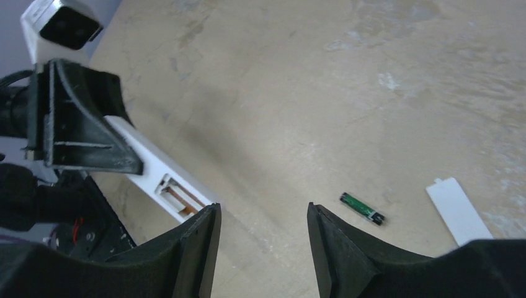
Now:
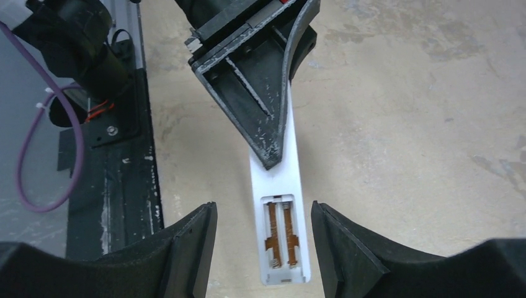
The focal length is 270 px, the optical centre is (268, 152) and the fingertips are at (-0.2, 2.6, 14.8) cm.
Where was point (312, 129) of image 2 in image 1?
[207, 126]
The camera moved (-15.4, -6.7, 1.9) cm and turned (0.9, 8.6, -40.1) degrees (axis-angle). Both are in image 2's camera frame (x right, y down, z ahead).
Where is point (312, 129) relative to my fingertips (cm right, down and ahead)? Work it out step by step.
In image 1: (207, 126)
Lens distortion: small
Without the rotation = (207, 126) rotated by (-0.9, -8.6, 40.1) degrees = (198, 81)
Shift in x = 198 - 312 = -114 px
Pixels from centre = 198 - 268 = -70 px
Depth = (focal length * move right - pixels from centre * move ahead) / shift = (270 * (-15.4) - (-70) * 1.9) / (-114) = (-4158 - (-133)) / (-114) = -4025 / (-114) = 35.3 cm
Right of the camera ~ 5.9 cm
Down from the camera ~ -3.1 cm
Offset = (right, down, depth) - fingertips = (5.9, -3.1, 35.3) - (-0.2, 2.6, 14.8) = (6.1, -5.7, 20.5) cm
If I closed now, would that point be between the fingertips? no
